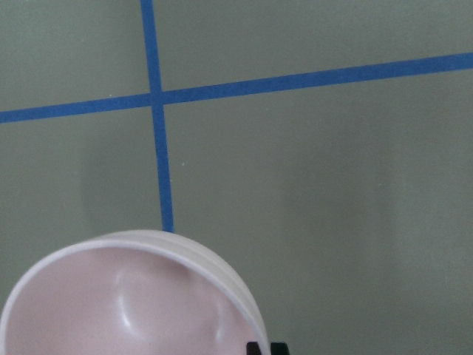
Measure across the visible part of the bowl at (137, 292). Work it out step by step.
Real size ≈ 11.5 cm
Edge pixels: (11, 292), (250, 292)
Size in the image = 250 - 11 = 239 px
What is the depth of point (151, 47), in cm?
26.0
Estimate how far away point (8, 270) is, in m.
0.31
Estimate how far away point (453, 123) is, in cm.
21.7
